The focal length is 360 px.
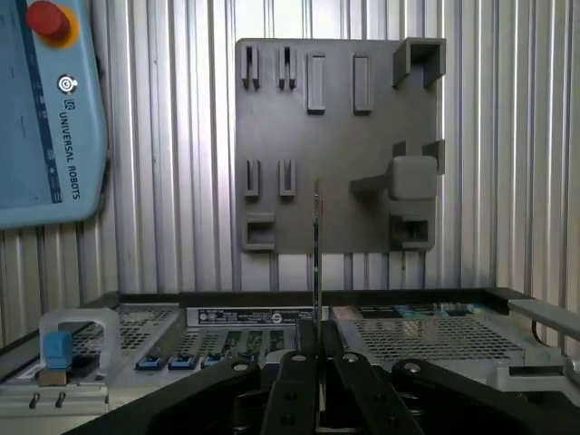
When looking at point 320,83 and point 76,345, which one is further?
point 320,83

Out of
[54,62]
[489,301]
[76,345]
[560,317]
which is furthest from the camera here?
[489,301]

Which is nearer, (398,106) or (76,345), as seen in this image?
(76,345)

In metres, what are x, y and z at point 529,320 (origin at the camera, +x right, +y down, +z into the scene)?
(0.213, 0.087, 0.312)

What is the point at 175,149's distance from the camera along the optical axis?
14.32 inches

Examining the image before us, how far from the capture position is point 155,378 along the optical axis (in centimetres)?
21.4

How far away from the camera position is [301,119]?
0.360 meters

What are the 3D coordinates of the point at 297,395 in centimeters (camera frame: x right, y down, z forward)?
(0.2, 4.2, 8.5)

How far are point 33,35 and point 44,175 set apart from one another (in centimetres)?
12.2

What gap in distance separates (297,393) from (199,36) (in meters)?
0.369

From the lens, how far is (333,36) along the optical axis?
366 millimetres

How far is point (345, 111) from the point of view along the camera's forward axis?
36.1 centimetres

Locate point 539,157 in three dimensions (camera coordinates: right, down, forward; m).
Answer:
(0.273, -0.070, 0.384)

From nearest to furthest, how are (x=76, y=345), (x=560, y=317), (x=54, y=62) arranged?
(x=76, y=345), (x=560, y=317), (x=54, y=62)

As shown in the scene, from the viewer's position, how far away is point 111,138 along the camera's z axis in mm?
357

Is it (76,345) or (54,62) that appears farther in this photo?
(54,62)

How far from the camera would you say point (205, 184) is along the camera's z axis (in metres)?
0.365

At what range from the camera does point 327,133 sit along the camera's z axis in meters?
0.362

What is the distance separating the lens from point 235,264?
0.371 metres

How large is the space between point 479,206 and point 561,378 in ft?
0.640

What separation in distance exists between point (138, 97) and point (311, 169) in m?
0.190

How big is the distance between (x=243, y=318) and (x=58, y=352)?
6.92 inches

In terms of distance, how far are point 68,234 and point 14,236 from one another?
52mm
